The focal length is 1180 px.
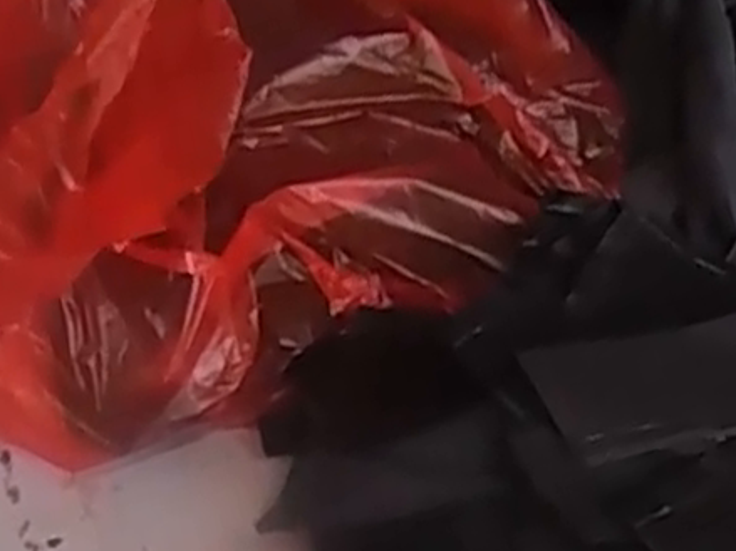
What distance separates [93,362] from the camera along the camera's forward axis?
471 millimetres

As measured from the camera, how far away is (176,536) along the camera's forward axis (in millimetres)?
461

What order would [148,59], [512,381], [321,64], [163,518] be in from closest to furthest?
[148,59] < [512,381] < [163,518] < [321,64]

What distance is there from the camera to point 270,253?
1.637 ft

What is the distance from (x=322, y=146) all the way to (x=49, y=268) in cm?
17.8

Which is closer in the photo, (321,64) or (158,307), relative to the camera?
(158,307)

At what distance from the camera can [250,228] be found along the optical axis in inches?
19.31

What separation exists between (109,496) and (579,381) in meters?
0.20

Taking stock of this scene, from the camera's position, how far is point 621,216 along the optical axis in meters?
0.49

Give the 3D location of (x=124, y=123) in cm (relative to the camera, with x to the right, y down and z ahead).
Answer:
(-8.3, -5.2, 39.9)

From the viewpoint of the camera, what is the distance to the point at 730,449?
16.15 inches

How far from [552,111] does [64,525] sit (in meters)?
0.30

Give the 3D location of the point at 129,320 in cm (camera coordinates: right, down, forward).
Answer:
(-9.6, 1.8, 47.1)

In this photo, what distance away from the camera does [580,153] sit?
58.1cm

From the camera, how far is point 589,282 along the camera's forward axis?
1.538ft

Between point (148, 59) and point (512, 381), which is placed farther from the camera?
point (512, 381)

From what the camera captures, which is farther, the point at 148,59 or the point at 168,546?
the point at 168,546

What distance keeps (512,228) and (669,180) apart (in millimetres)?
100

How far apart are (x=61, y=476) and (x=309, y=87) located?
20.3cm

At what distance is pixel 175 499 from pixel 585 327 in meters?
0.18

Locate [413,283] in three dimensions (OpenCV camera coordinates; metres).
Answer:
(0.019, 0.003, 0.498)

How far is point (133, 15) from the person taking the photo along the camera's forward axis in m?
0.38

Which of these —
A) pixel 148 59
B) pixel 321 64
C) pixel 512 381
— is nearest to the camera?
pixel 148 59
